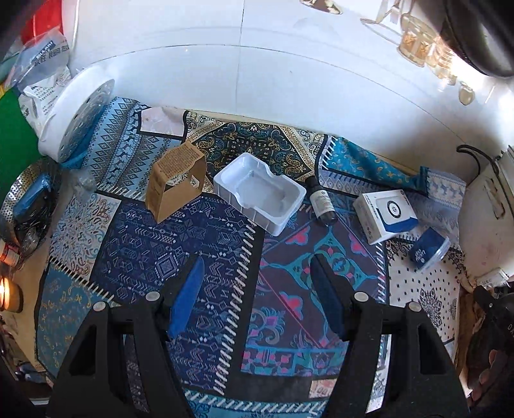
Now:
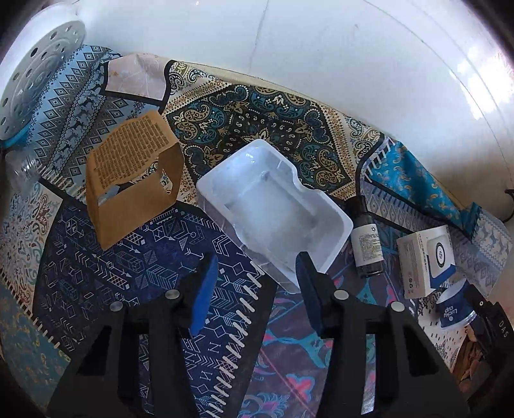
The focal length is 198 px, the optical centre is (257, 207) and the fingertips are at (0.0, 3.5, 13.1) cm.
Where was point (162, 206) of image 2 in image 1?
[194, 195]
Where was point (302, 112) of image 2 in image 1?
[269, 133]
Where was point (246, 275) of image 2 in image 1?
[245, 226]
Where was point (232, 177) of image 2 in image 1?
[233, 175]
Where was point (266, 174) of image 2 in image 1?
[252, 172]
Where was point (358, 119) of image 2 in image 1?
[306, 129]
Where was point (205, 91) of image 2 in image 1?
[210, 128]
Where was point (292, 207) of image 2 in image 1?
[269, 188]
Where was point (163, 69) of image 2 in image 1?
[181, 116]
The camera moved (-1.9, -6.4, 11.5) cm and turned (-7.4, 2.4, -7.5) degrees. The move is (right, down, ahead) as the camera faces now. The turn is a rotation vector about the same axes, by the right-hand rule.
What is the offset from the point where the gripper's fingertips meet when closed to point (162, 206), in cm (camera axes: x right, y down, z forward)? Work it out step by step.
In image 1: (194, 195)
Lens distortion: small
Without the rotation = (194, 195) rotated by (7.4, -2.4, 7.5) degrees = (187, 160)
Shift in y = 160 - 206 = -46 px
Pixels from centre = 160 - 207 = -47 px
Depth = (focal length * move down - pixels from centre * move ahead) / shift = (198 * (-6.4) - (-47) * 11.5) / (-46) = (-1267.2 - (-540.5)) / (-46) = -726.7 / (-46) = 15.8 cm
Right of the camera: about -8.2 cm
Down from the camera: about -0.1 cm
Offset = (right, down, depth) - fingertips = (-8.2, -0.1, 15.8) - (0.0, 3.5, 13.1) = (-8.2, -3.6, 2.7) cm
Between the fingers? no
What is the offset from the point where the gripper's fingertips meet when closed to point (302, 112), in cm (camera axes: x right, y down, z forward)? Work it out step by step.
In image 1: (269, 133)
Lens distortion: too large to triangulate
Depth: about 17.2 cm
Right of the camera: about 4.3 cm
Down from the camera: about -9.2 cm
Offset = (right, down, depth) - fingertips = (4.3, -9.2, 17.2) - (0.0, 3.5, 13.1) = (4.3, -12.7, 4.1) cm
Between the fingers? no
